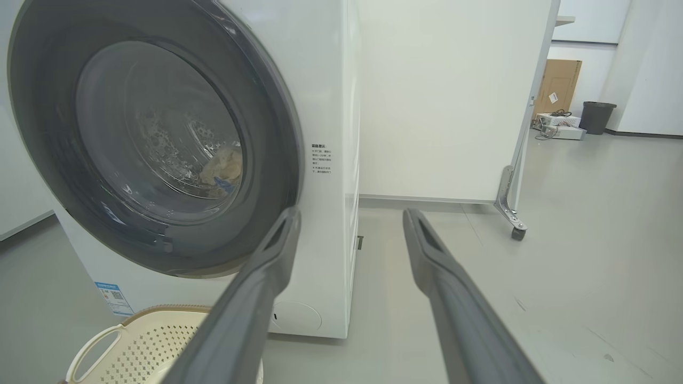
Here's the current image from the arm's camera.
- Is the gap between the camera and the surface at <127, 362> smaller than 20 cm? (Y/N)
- N
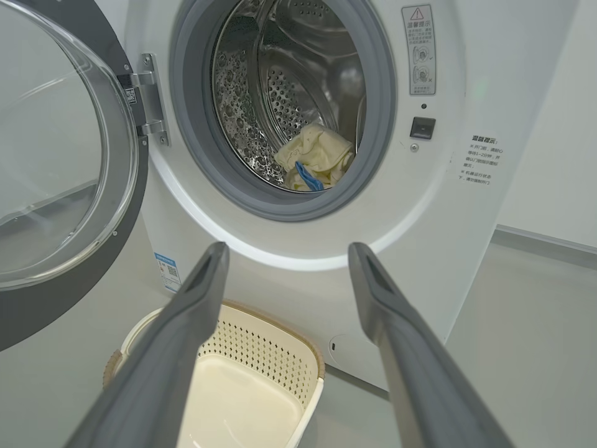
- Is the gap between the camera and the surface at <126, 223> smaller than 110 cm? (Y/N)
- Y
